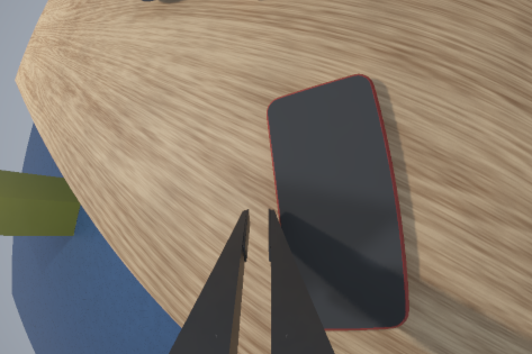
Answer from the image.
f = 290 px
(1) To get the tool pointing straight at the phone, which way do I go and by how much? Roughly is fine.
Solution: right by 2 inches / up by 1 inch
(2) from the fingertips, is the spot at (290, 170) under 2 inches away
Solution: yes
(3) Where's the spot at (300, 63) relative to the claw, left or right?
Solution: right
(4) End effector frame, image vertical: up or down toward the spot at (300, 63)?
Solution: up
